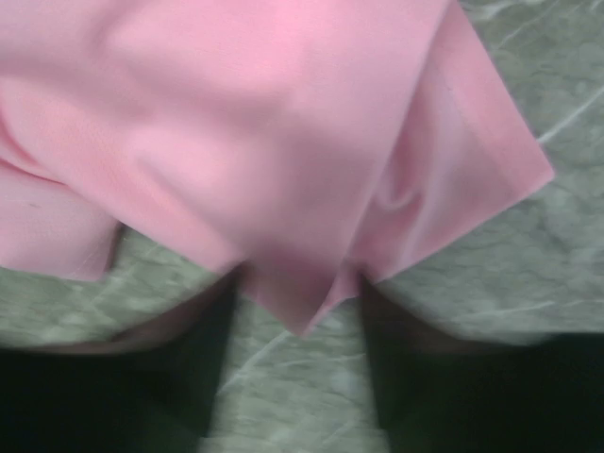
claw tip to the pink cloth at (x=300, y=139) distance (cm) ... 5.7
